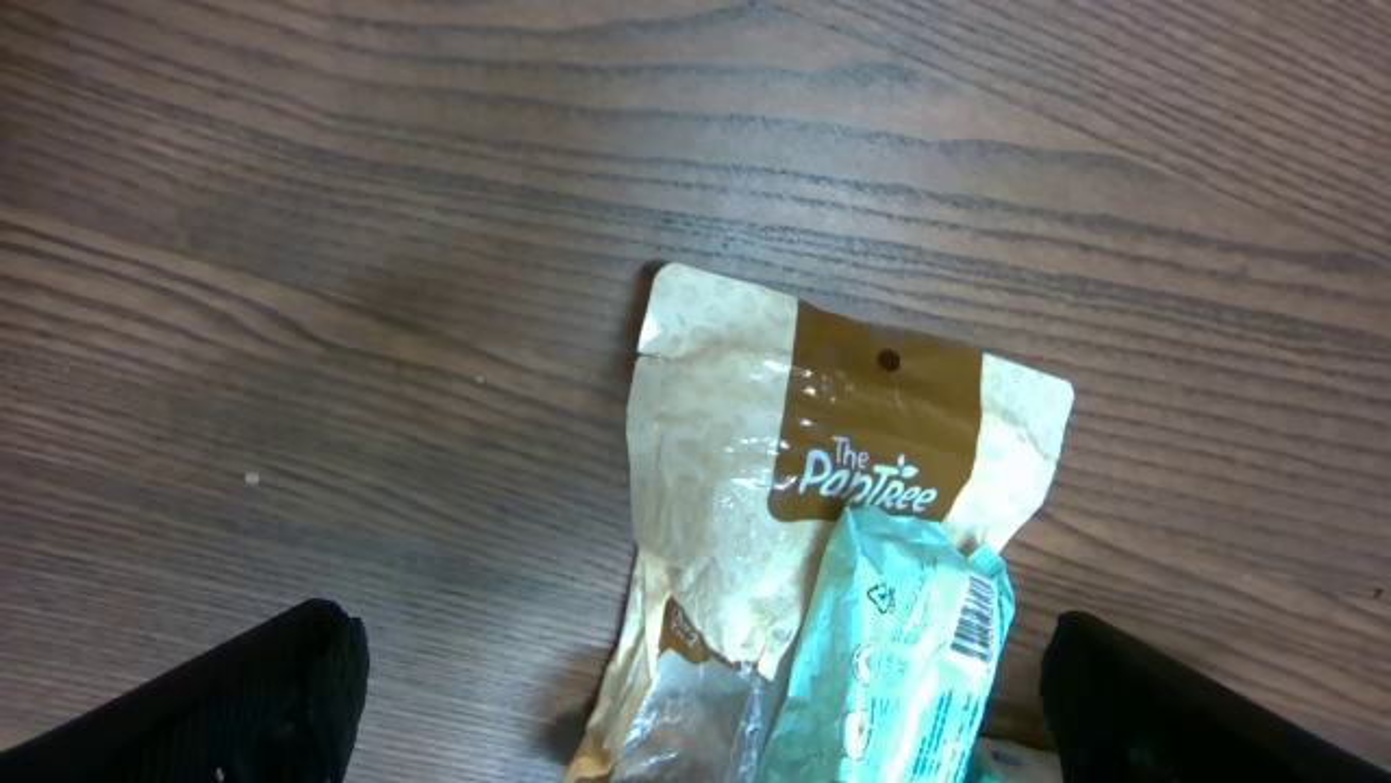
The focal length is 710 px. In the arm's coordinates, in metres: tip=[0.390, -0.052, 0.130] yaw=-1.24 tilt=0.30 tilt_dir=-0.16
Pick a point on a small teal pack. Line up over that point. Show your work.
Small teal pack: at (900, 642)
Spot straight below the gripper: (639, 441)
Offset right in the image ≈ 0.072 m
Offset up in the image ≈ -0.055 m
Image right, in the arm's axes = (cos(yaw), sin(yaw)) = (cos(-1.24), sin(-1.24)) = (0.325, -0.946)
Image up, in the arm's axes = (-sin(yaw), cos(yaw)) = (0.946, 0.325)
Move = offset right × image right + offset up × image up = 0.072 × (0.325, -0.946) + (-0.055) × (0.946, 0.325) = (-0.029, -0.086) m
New position = tip + move = (0.390, -0.052) + (-0.029, -0.086) = (0.361, -0.138) m
Length of the move = √((-0.029)² + (-0.086)²) = 0.091 m
Lined up to begin with (within 0.02 m)? 0.091 ≥ 0.02, so no
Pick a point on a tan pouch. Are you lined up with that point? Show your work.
Tan pouch: at (809, 412)
Spot straight below the gripper: (639, 441)
Offset right in the image ≈ 0.048 m
Offset up in the image ≈ 0.009 m
Image right, in the arm's axes = (cos(yaw), sin(yaw)) = (cos(-1.24), sin(-1.24)) = (0.325, -0.946)
Image up, in the arm's axes = (-sin(yaw), cos(yaw)) = (0.946, 0.325)
Move = offset right × image right + offset up × image up = 0.048 × (0.325, -0.946) + 0.009 × (0.946, 0.325) = (0.024, -0.042) m
New position = tip + move = (0.390, -0.052) + (0.024, -0.042) = (0.414, -0.094) m
Length of the move = √(0.024² + (-0.042)²) = 0.048 m
Lined up (within 0.02 m)? 0.048 ≥ 0.02, so no
